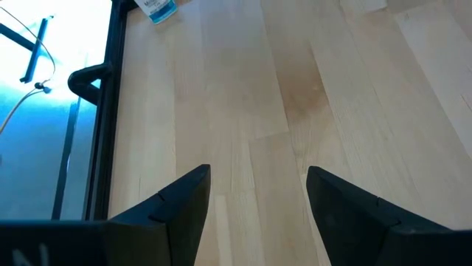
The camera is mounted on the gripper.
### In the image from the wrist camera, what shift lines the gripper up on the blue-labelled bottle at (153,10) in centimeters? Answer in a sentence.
That's 14.8 cm to the left and 11.4 cm up.

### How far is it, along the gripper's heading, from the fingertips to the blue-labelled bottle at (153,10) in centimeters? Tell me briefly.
32.9 cm from the fingertips.

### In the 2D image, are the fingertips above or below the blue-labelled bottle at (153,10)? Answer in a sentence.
In the 2D image, the fingertips are below the blue-labelled bottle at (153,10).

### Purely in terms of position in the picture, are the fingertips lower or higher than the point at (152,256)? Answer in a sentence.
In the picture, the fingertips appear higher than the point at (152,256).

